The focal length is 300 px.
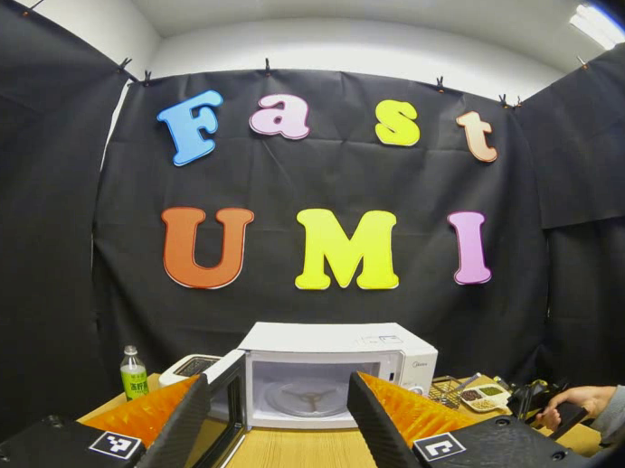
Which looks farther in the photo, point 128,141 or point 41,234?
point 128,141

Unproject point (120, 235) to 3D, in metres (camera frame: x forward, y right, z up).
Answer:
(0.824, -0.646, 0.005)

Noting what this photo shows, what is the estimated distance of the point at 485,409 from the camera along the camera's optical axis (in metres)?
0.49

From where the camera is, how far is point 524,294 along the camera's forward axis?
88.6 cm

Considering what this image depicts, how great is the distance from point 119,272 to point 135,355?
439 mm

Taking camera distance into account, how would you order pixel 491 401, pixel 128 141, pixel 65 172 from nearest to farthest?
pixel 491 401 → pixel 65 172 → pixel 128 141

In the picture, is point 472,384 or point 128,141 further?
point 128,141

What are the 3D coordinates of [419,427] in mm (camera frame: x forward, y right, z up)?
(78, 42, -79)

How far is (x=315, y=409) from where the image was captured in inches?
19.83

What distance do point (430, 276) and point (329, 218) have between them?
15.65 inches

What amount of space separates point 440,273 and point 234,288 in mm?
670

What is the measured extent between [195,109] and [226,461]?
3.927 feet

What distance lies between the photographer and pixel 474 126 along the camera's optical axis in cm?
102.2

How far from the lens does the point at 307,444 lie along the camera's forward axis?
432 millimetres

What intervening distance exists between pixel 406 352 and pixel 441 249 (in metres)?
0.54

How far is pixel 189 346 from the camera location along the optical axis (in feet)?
2.59

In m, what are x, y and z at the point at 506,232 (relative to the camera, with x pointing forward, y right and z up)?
(0.944, 0.755, 0.019)

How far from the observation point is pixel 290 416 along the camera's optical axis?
48.8cm

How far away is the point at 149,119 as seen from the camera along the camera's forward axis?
0.90 metres

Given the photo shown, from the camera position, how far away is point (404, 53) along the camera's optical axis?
1.07 m

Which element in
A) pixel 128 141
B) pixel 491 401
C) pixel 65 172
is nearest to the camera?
pixel 491 401

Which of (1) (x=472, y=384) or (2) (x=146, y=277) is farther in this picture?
(2) (x=146, y=277)

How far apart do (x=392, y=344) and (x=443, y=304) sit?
0.43 m
